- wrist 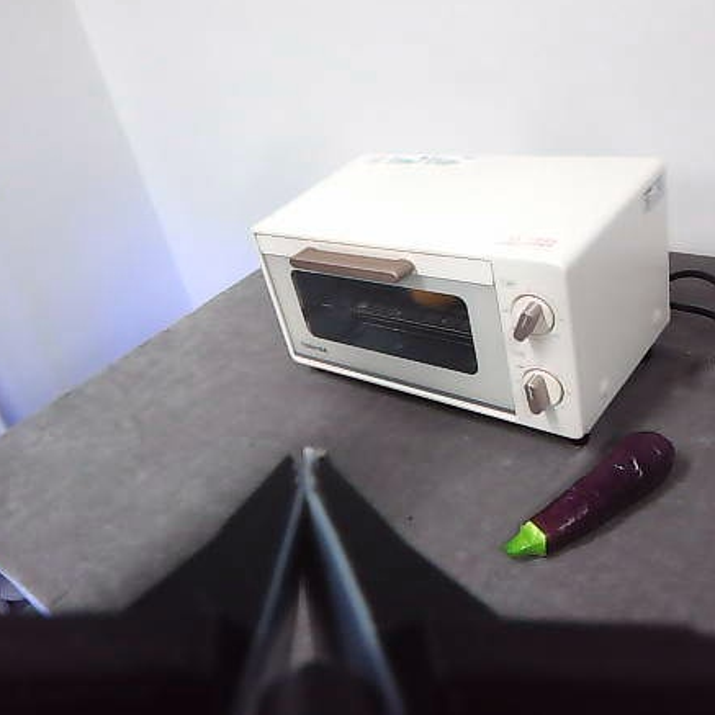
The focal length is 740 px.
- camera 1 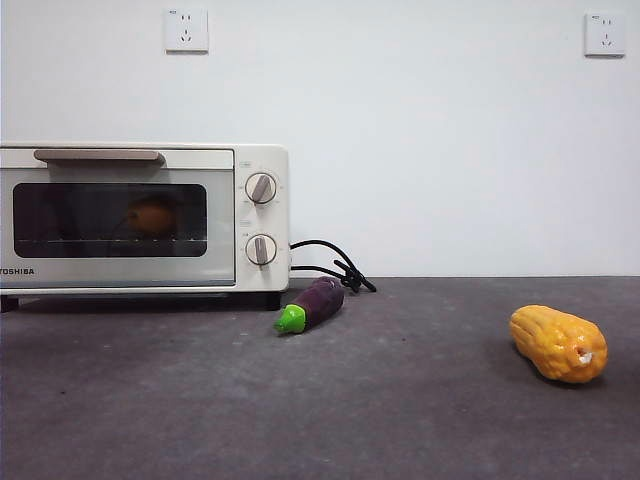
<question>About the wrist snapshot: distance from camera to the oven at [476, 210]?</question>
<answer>69.1cm</answer>
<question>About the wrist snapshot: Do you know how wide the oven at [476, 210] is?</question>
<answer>27.4cm</answer>
